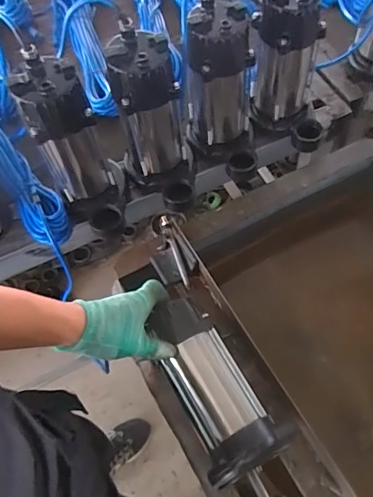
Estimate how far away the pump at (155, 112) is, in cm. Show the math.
Edge pixels: (126, 16), (170, 206)
Physical size ≈ 29.4 cm
Apparent size = √((170 − 126)² + (206 − 16)²) = 195 px
Focal length ≈ 430 px
Depth = focal length × physical size / apparent size = 430 × 29.4 / 195 = 64.8 cm
